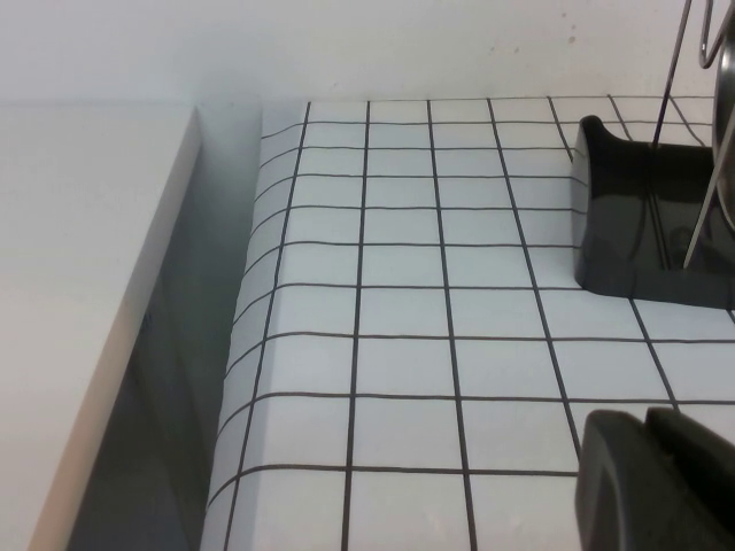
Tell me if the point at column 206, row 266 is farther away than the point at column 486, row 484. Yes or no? yes
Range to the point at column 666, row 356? 14.1 in
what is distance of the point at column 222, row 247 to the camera 26.8 in
